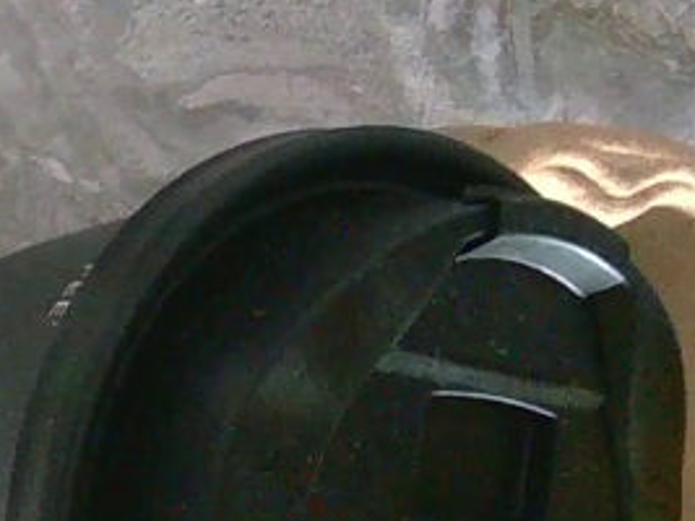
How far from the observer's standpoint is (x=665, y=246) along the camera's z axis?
0.796ft

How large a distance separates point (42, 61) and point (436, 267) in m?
0.131

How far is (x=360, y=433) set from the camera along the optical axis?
0.328 ft

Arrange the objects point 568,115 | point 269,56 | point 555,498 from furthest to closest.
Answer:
1. point 568,115
2. point 269,56
3. point 555,498

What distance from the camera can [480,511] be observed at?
0.113m

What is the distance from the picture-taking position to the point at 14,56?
201 mm

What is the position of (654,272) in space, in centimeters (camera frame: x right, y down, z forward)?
(6.9, 0.3, 24.6)

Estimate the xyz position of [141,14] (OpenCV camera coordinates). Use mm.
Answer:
(-45, -53, 220)

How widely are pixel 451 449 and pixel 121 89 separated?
0.441 ft

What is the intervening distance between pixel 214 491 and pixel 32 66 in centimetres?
13.9

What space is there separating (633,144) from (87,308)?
143mm

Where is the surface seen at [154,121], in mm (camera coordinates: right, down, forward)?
(-42, -30, 222)

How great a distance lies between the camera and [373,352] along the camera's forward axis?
98mm

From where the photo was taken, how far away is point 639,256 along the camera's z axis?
24.6cm

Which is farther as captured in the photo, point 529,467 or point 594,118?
point 594,118

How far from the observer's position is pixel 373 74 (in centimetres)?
26.3

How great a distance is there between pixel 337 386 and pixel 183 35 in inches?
5.89

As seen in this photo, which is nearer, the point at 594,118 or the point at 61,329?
the point at 61,329

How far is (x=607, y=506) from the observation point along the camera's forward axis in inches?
4.81

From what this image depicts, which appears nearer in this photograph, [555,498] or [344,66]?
[555,498]

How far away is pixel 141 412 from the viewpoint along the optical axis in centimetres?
9.7

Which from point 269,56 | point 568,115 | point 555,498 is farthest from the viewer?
point 568,115
